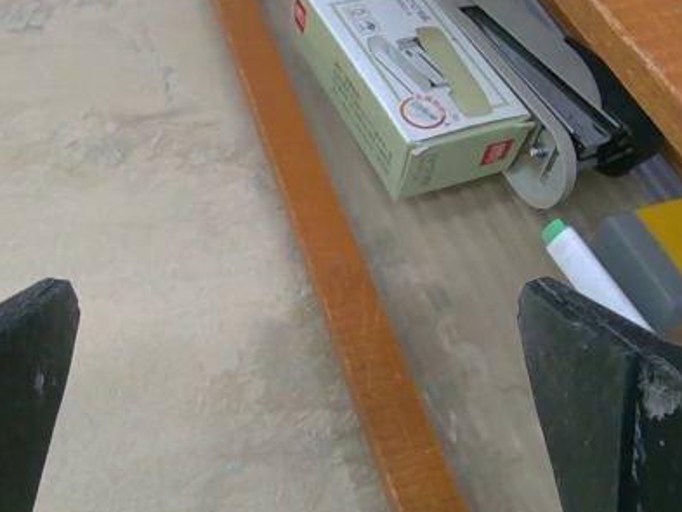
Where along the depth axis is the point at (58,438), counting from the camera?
approximately 24.9 centimeters
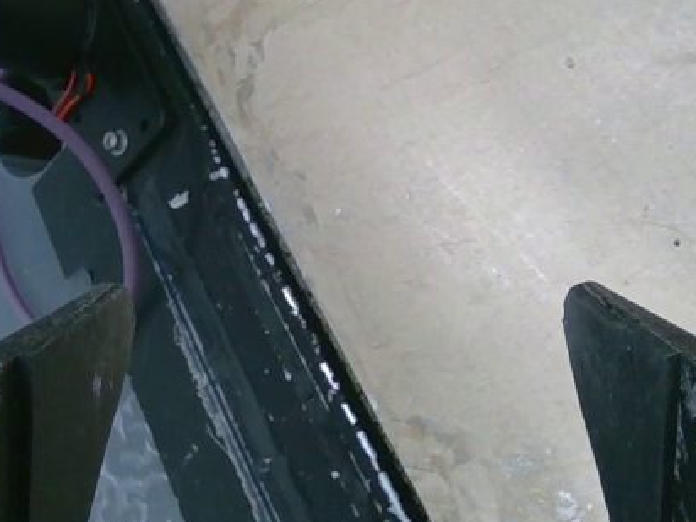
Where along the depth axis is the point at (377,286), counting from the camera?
approximately 30.4 centimeters
